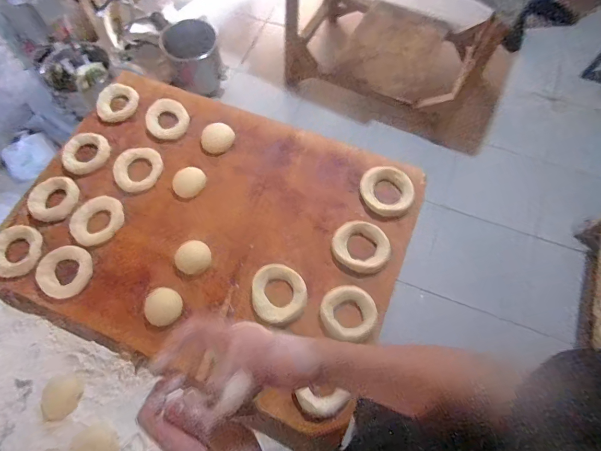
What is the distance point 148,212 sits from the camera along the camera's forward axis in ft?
1.924

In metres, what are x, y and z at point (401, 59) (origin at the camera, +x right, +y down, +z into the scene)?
(0.546, -0.900, 1.976)

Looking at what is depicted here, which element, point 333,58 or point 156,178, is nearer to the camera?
point 156,178

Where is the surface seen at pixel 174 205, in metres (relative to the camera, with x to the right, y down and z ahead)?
(-0.210, -0.034, 0.592)

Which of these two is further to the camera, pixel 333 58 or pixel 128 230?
pixel 333 58

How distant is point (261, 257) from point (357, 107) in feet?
4.793

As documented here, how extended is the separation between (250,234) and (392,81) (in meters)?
1.749

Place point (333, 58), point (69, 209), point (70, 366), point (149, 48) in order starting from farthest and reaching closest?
1. point (333, 58)
2. point (149, 48)
3. point (69, 209)
4. point (70, 366)

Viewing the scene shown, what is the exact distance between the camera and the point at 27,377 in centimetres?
52.2

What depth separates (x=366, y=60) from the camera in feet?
6.446

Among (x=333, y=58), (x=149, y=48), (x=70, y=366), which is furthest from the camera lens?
(x=333, y=58)

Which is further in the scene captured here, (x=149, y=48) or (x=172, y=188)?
(x=149, y=48)

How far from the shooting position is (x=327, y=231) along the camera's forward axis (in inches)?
22.66

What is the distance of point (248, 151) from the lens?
0.631 metres

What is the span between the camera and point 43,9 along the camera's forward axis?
1.216 m

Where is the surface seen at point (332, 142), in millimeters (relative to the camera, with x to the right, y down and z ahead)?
(54, -144, 631)

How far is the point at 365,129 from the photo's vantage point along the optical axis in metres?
1.871

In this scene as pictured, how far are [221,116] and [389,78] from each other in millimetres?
1618

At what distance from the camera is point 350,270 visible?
54.2 cm

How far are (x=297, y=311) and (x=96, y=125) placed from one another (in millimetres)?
507

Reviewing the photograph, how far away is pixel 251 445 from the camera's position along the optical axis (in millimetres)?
322

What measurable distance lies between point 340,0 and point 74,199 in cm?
205.5

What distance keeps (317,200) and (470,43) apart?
189.6 cm
